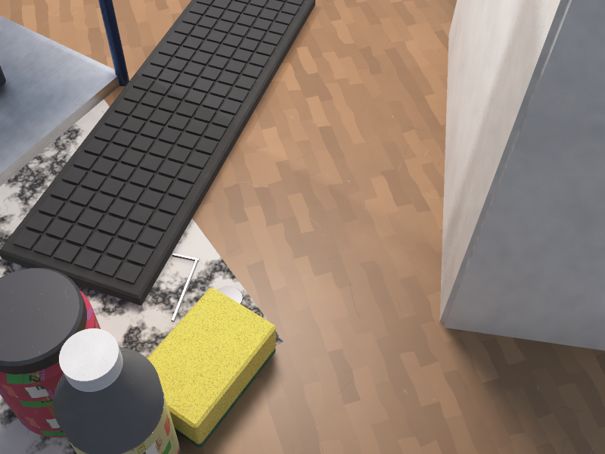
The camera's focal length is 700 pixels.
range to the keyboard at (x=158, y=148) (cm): 64.7
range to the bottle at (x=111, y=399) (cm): 37.0
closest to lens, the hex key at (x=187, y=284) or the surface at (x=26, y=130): hex key at (x=187, y=284)
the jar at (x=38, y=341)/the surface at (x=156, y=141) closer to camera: jar at (x=38, y=341)
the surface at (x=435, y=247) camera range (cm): 61.0
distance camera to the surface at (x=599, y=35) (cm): 33.2
